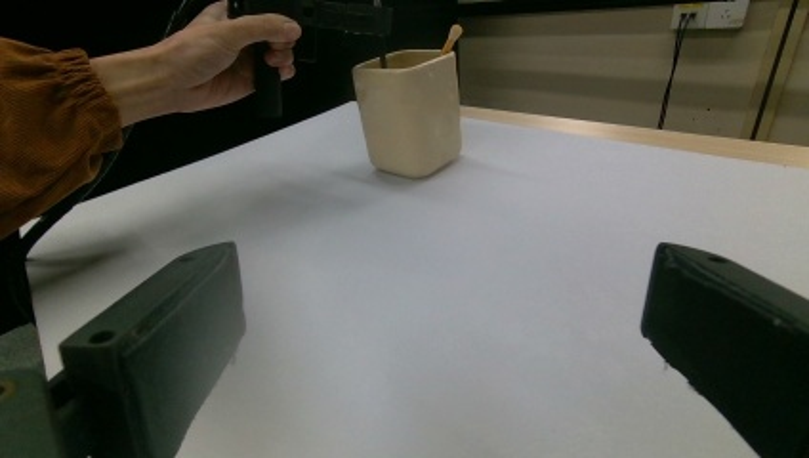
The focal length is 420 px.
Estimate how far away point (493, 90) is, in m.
1.681
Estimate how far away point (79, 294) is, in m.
0.333
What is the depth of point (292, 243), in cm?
35.4
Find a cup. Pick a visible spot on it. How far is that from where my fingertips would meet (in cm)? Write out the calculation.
Where the fingertips would meet: pixel (436, 252), depth ≈ 11.2 cm
Cup: pixel (409, 102), depth ≈ 37.5 cm
Forward = object depth - fingertip depth = 37.5 - 11.2 = 26.3 cm
Right of the fingertips ≈ -0.4 cm
Down from the fingertips ≈ -12.1 cm
Distance = √(forward² + right² + down²) = √(26.3² + (-0.4)² + (-12.1)²) = 29.0 cm
